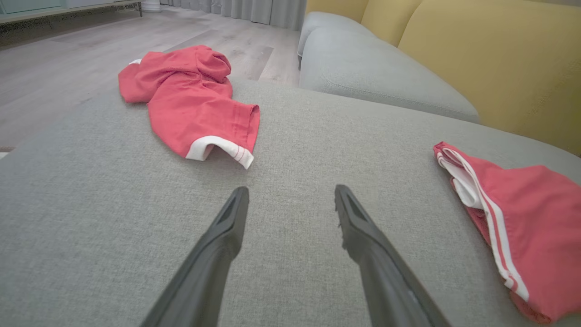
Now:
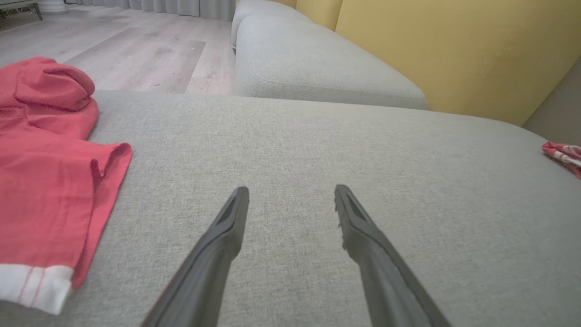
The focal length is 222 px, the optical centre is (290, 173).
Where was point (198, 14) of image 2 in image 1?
[268, 22]
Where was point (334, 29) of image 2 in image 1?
[397, 45]
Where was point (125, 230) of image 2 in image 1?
[265, 147]
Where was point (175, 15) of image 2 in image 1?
[249, 21]
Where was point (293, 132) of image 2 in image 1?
[360, 117]
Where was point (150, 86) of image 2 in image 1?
hidden
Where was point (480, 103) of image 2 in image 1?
[533, 127]
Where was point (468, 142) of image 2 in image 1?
[505, 148]
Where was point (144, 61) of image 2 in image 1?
hidden
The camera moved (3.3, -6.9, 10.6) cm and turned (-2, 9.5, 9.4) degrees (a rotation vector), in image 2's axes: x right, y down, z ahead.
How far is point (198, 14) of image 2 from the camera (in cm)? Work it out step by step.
In image 1: (268, 22)
Lens distortion: small
Corrected for the turn = (268, 22) rotated by (2, -9.5, -9.4) degrees = (202, 13)
Disparity in x = 202 - 198 = 4 px, too small to triangulate
Depth by eye ≈ 303.2 cm
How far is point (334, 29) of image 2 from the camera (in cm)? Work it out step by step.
In image 1: (397, 45)
Lens distortion: small
Corrected for the turn = (397, 45) rotated by (2, -9.5, -9.4) degrees = (335, 30)
Disparity in x = 335 - 334 = 1 px, too small to triangulate
Depth by eye ≈ 148.0 cm
